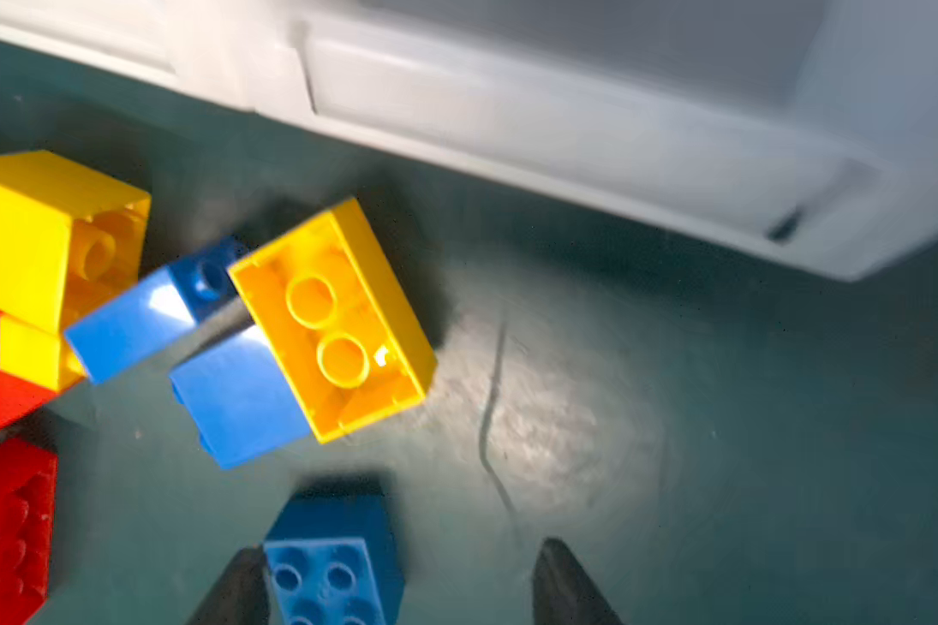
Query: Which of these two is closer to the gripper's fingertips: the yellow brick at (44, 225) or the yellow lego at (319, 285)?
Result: the yellow lego
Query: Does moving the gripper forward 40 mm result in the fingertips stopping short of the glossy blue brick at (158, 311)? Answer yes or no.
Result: yes
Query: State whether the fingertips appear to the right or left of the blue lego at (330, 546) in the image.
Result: right
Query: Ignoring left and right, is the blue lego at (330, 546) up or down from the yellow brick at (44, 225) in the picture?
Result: down
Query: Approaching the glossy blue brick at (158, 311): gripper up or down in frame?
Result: up
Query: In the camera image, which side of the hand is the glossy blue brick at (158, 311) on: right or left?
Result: left
